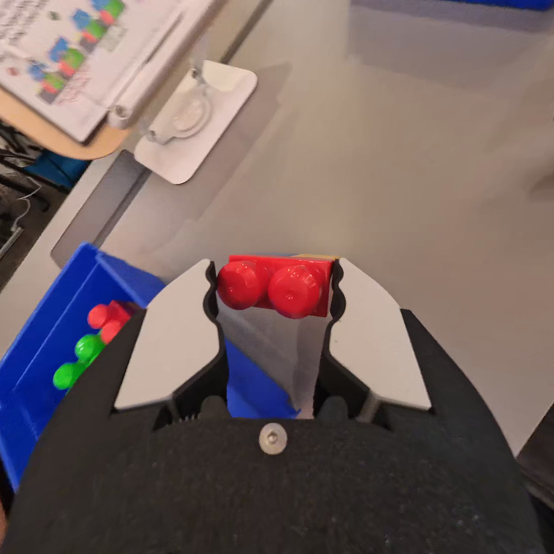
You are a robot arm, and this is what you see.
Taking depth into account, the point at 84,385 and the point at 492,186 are 34.1 centimetres apart.
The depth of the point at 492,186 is 23.4 centimetres.
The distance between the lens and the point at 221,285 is 12.6 centimetres.
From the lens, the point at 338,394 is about 7.1 centimetres away.
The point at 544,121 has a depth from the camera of 23.2 centimetres.
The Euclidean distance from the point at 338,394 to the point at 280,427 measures 2.8 centimetres.
